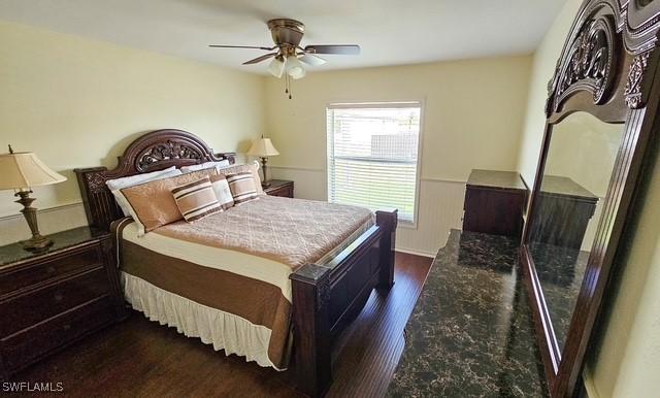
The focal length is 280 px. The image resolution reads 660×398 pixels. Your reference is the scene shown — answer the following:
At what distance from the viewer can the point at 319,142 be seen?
13.4 feet

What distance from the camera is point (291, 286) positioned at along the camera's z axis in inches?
65.4

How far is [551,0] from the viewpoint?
1628mm

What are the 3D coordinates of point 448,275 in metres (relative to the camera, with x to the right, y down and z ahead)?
(0.62, 0.40, 1.49)

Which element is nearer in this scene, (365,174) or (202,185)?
(202,185)

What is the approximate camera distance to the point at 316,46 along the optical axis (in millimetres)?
2062

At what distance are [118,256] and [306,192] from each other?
8.24ft

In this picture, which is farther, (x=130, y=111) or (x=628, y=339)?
(x=130, y=111)

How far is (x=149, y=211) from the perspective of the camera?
2377 millimetres

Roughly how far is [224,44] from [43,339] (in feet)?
8.78

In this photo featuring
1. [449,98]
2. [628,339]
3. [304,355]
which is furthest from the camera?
[449,98]

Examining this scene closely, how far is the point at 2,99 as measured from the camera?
6.64ft

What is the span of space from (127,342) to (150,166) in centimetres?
160

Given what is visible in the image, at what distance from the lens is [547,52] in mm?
2109

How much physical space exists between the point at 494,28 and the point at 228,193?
2.73 meters

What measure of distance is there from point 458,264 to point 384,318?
1.14 metres

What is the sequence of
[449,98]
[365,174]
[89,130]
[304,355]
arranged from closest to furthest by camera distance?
1. [304,355]
2. [89,130]
3. [449,98]
4. [365,174]

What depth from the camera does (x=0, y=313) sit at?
1813 mm

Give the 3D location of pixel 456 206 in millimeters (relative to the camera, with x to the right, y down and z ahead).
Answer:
(1538, 94, 3461)

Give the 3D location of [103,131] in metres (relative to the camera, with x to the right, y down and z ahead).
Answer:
(-2.07, -0.62, 2.60)

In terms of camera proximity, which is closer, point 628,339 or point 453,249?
point 628,339

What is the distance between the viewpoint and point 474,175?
2.69 metres

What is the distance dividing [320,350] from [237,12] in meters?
2.18
